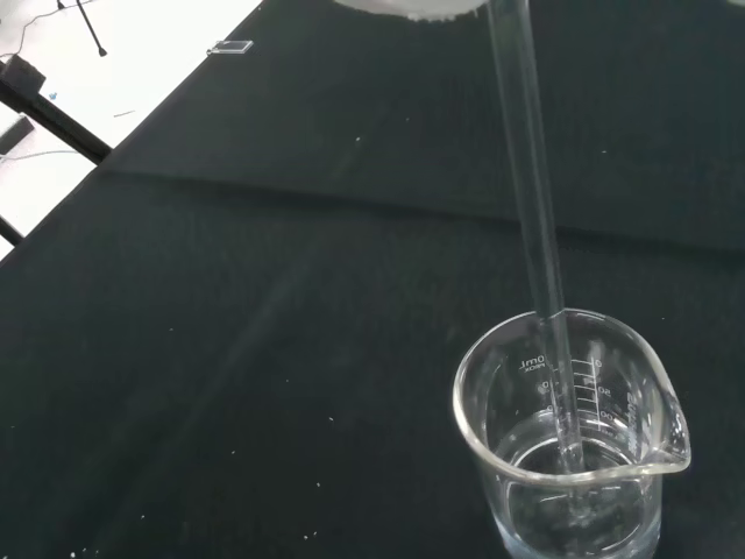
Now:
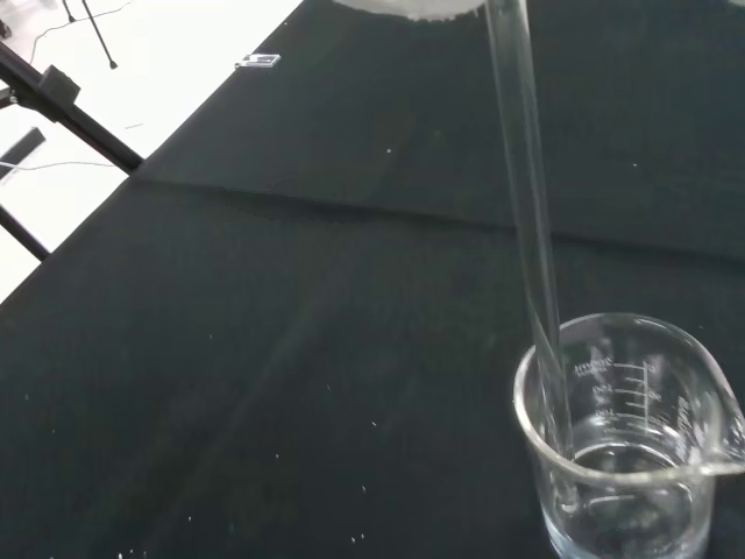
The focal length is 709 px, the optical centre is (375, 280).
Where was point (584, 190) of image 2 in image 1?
[551, 178]
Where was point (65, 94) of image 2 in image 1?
[30, 84]
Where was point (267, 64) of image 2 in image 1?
[239, 50]
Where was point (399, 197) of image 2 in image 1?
[366, 186]
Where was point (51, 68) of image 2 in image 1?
[14, 57]
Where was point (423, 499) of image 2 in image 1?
[377, 495]
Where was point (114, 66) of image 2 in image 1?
[103, 54]
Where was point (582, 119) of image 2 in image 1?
[552, 105]
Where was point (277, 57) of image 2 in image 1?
[250, 43]
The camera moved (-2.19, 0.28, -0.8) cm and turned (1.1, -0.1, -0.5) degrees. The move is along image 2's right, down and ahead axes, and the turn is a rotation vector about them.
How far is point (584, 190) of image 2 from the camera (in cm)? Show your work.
Same point in image 1: (551, 178)
Lens distortion: small
With the camera's turn undone = (551, 178) rotated by (-1.1, 0.1, 0.5) degrees = (553, 193)
Disparity in x = 553 - 584 = -31 px
Pixels from centre = 553 - 375 = 178 px
Depth = (focal length * move right - pixels from centre * move ahead) / disparity = (709 * (-2.19) - 178 * (-0.8)) / (-31) = (-1552.71 - (-142.4)) / (-31) = -1410.31 / (-31) = 45.5 cm
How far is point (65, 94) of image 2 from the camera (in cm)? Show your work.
Same point in image 1: (30, 84)
Lens distortion: small
With the camera's turn undone = (30, 84) rotated by (-1.1, 0.1, 0.5) degrees = (35, 96)
Disparity in x = 35 - 65 = -30 px
Pixels from centre = 35 - 375 = -340 px
Depth = (focal length * move right - pixels from centre * move ahead) / disparity = (709 * (-2.19) - (-340) * (-0.8)) / (-30) = (-1552.71 - 272) / (-30) = -1824.71 / (-30) = 60.8 cm
